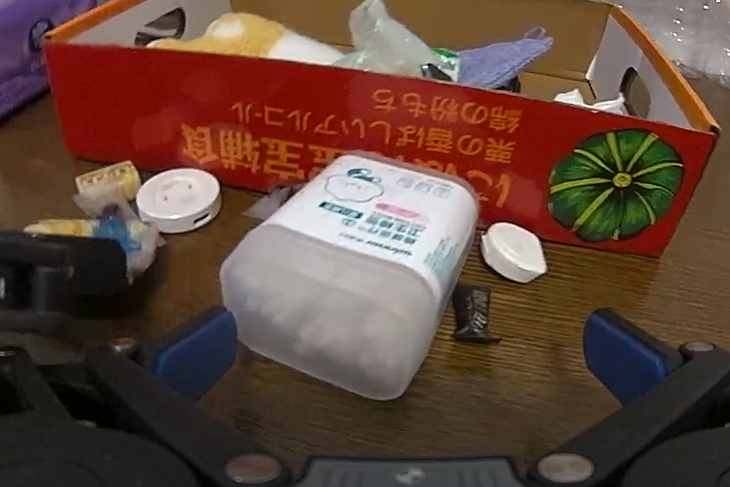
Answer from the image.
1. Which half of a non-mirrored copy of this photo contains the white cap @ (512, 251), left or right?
Right
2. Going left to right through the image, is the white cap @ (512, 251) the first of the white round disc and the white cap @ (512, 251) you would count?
No
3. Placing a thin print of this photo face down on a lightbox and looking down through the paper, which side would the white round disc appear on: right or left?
Right
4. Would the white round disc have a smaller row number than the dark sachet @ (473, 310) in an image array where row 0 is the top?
Yes
